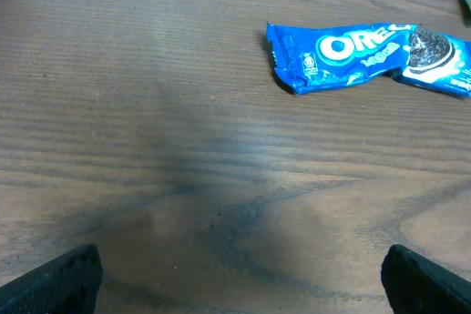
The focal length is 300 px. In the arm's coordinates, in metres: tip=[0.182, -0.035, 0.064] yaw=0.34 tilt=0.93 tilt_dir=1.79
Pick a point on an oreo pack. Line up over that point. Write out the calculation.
Oreo pack: at (333, 58)
Where the gripper would land: (213, 278)
Gap right in the image ~ 0.078 m
Gap up in the image ~ 0.149 m
Image right, in the arm's axes = (cos(yaw), sin(yaw)) = (cos(0.34), sin(0.34)) = (0.943, 0.333)
Image up, in the arm's axes = (-sin(yaw), cos(yaw)) = (-0.333, 0.943)
Move = gap right * image right + gap up * image up = 0.078 * (0.943, 0.333) + 0.149 * (-0.333, 0.943) = (0.024, 0.166) m
Goal = tip + move = (0.182, -0.035) + (0.024, 0.166) = (0.206, 0.131) m
Length of the move = sqrt(0.024**2 + 0.166**2) = 0.168 m
Already lined up (within 0.02 m)? 0.168 >= 0.02, so no
